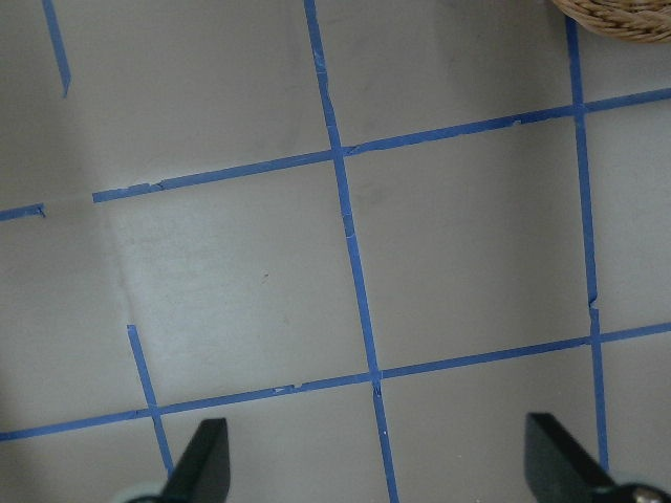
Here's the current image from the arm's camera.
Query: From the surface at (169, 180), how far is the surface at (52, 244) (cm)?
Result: 14.0 cm
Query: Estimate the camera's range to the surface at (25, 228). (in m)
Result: 0.496 m or so.
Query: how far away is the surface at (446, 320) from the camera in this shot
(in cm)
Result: 51.3 cm.
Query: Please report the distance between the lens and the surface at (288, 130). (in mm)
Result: I'd estimate 475 mm.
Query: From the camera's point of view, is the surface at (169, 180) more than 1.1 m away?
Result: nope
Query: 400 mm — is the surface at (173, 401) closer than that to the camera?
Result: nope
